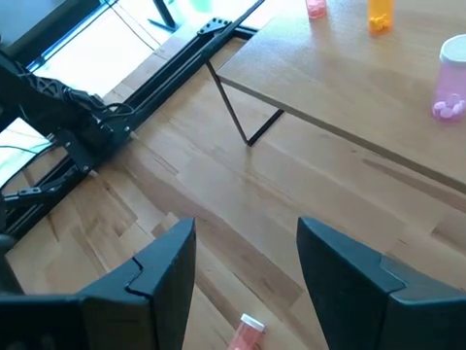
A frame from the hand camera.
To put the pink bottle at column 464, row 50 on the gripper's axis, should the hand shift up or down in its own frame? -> It's up in the gripper's frame.
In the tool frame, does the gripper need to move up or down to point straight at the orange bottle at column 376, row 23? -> Go up.
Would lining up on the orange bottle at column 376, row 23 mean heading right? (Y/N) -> Y
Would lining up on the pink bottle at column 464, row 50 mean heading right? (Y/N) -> Y
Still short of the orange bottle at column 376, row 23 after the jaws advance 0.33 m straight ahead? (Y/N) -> N
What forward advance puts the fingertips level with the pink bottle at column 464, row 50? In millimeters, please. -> Estimated 125 mm.
